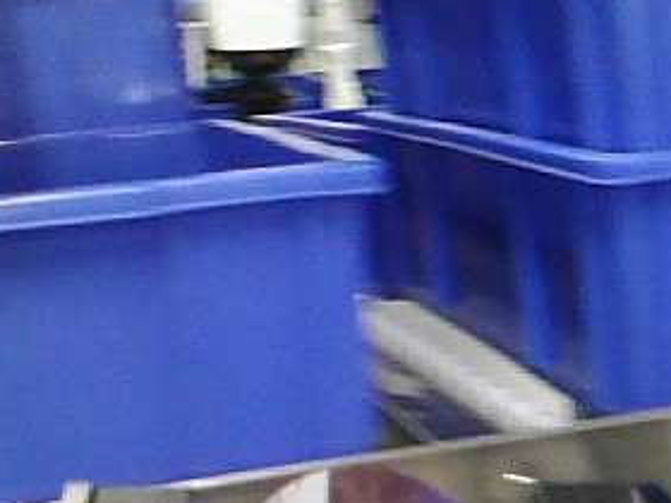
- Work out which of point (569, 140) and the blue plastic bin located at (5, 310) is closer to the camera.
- Pretty sure it's the blue plastic bin located at (5, 310).
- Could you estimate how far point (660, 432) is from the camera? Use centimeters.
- The camera is 66.5 cm from point (660, 432).
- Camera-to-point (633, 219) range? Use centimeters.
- Estimated at 67.7 cm.
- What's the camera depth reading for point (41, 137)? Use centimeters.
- 115.3 cm, roughly.
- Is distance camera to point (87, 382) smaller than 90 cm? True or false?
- true
